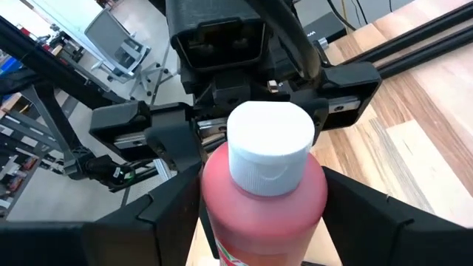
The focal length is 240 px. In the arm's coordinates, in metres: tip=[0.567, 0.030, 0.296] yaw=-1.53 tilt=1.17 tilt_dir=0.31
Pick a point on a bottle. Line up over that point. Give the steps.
Bottle: at (263, 184)
Where the gripper would land: (259, 174)
Offset right in the image ≈ 0.012 m
Offset up in the image ≈ -0.020 m
Image right, in the arm's axes = (cos(yaw), sin(yaw)) = (cos(-1.53), sin(-1.53)) = (0.041, -0.999)
Image up, in the arm's axes = (-sin(yaw), cos(yaw)) = (0.999, 0.041)
Move = offset right × image right + offset up × image up = 0.012 × (0.041, -0.999) + (-0.020) × (0.999, 0.041) = (-0.019, -0.013) m
New position = tip + move = (0.567, 0.030) + (-0.019, -0.013) = (0.548, 0.017) m
Length of the move = √((-0.019)² + (-0.013)²) = 0.023 m
Already lined up (within 0.02 m)? 0.023 ≥ 0.02, so no
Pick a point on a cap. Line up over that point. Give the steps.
Cap: at (270, 125)
Where the gripper would land: (259, 174)
Offset right in the image ≈ 0.022 m
Offset up in the image ≈ -0.008 m (as if seen from straight overhead; perspective puts the point's pixel above the landing spot)
Image right, in the arm's axes = (cos(yaw), sin(yaw)) = (cos(-1.53), sin(-1.53)) = (0.041, -0.999)
Image up, in the arm's axes = (-sin(yaw), cos(yaw)) = (0.999, 0.041)
Move = offset right × image right + offset up × image up = 0.022 × (0.041, -0.999) + (-0.008) × (0.999, 0.041) = (-0.007, -0.022) m
New position = tip + move = (0.567, 0.030) + (-0.007, -0.022) = (0.560, 0.008) m
Length of the move = √((-0.007)² + (-0.022)²) = 0.023 m
Already lined up (within 0.02 m)? 0.023 ≥ 0.02, so no
